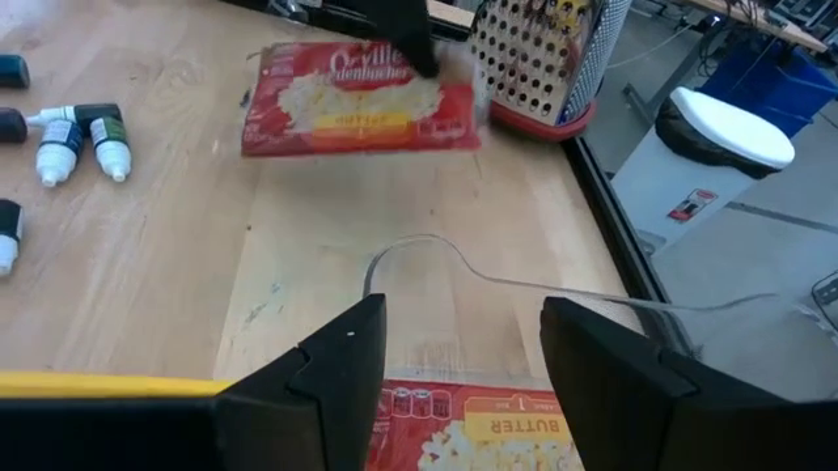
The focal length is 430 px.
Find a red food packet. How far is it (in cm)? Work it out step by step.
Position in the image: (345, 100)
Endpoints: (251, 100), (473, 94)
Span in the image = sqrt((473 - 251)^2 + (100 - 94)^2) = 222 px
Actual span: about 14.8 cm
Depth = focal length * actual span / span in the image = 430 * 14.8 / 222 = 28.7 cm
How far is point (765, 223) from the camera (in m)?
2.357
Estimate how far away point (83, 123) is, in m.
0.270
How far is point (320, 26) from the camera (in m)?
0.470
